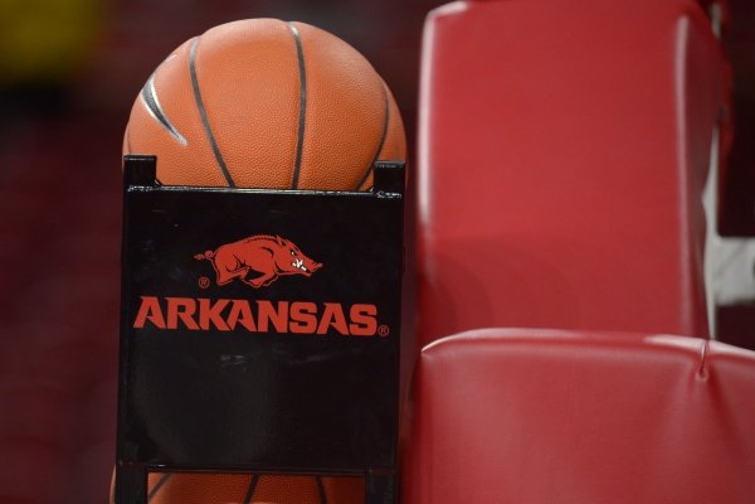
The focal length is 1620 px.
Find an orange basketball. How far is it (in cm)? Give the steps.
Pixel: (267, 110)
Endpoints: (131, 110), (400, 117)
Apparent size = √((400 - 131)² + (117 - 110)²) = 269 px
True size ≈ 23.3 cm
Depth = focal length · true size / apparent size = 1620 · 23.3 / 269 = 140.3 cm
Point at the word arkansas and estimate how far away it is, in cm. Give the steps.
Pixel: (254, 316)
Endpoints: (136, 314), (375, 319)
Apparent size = √((375 - 136)² + (319 - 314)²) = 239 px
True size ≈ 19.3 cm
Depth = focal length · true size / apparent size = 1620 · 19.3 / 239 = 130.8 cm
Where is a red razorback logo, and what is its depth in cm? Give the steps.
Pixel: (258, 260)
Endpoints: (195, 258), (318, 262)
Apparent size = √((318 - 195)² + (262 - 258)²) = 123 px
True size ≈ 9.9 cm
Depth = focal length · true size / apparent size = 1620 · 9.9 / 123 = 130.4 cm
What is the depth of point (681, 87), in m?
1.611
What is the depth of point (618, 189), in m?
1.589
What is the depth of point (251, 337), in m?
1.310
